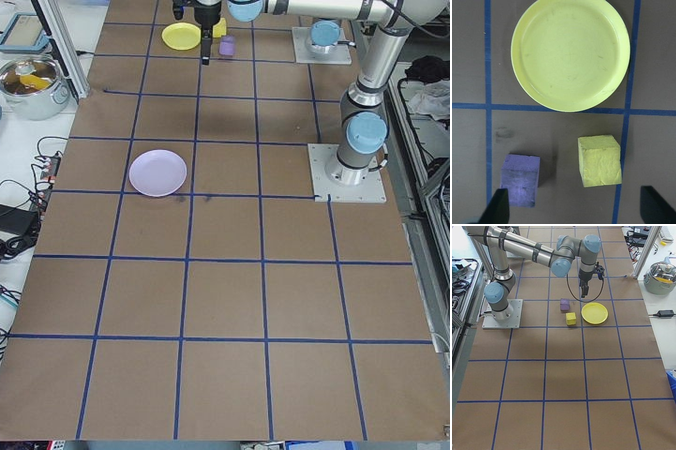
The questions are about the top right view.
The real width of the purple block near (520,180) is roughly 0.058 meters.
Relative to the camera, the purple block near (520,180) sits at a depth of 0.334 meters.
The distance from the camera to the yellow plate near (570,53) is 0.355 meters.
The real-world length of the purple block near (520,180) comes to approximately 0.083 meters.
